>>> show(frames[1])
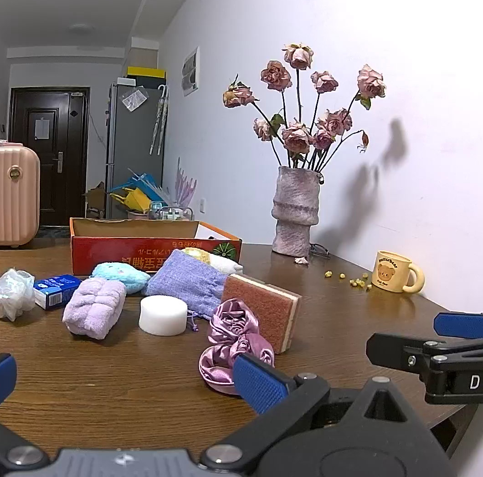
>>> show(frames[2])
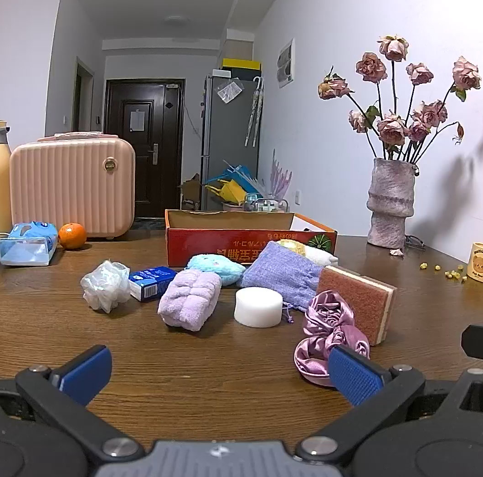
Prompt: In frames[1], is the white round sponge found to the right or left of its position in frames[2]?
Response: Left

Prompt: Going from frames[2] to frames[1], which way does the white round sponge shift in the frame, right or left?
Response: Left

